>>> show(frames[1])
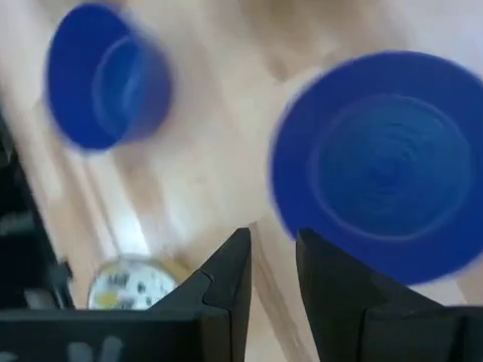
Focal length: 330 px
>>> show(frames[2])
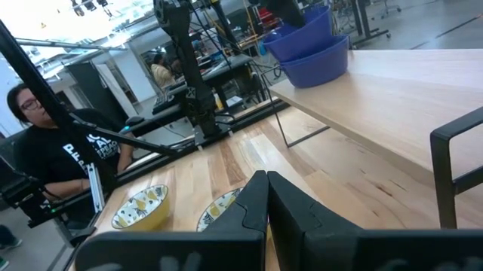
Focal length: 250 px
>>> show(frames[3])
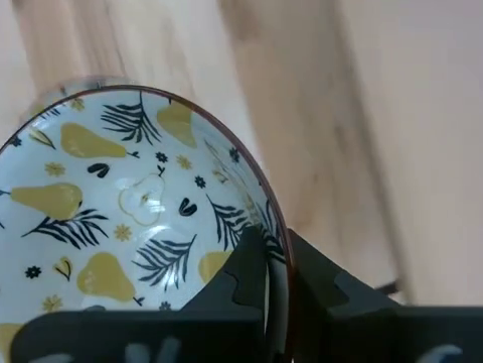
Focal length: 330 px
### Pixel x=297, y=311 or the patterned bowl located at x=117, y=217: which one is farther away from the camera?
patterned bowl located at x=117, y=217

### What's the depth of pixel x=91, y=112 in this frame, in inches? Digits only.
5.3

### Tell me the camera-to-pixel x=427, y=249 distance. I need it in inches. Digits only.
6.2

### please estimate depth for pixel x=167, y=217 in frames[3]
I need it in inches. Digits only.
5.5

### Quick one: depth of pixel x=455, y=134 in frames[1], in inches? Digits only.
7.3

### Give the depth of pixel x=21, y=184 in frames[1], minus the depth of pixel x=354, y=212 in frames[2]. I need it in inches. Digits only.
2.3

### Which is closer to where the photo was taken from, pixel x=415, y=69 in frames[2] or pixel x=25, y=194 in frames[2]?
pixel x=415, y=69 in frames[2]

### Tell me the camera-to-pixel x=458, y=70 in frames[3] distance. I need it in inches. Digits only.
6.6

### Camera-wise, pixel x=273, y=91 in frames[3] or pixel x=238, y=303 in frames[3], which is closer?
pixel x=238, y=303 in frames[3]

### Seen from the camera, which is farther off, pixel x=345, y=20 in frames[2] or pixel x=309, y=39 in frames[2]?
pixel x=345, y=20 in frames[2]

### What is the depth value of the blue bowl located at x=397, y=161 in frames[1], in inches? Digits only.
7.8

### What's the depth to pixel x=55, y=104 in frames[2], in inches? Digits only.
25.9

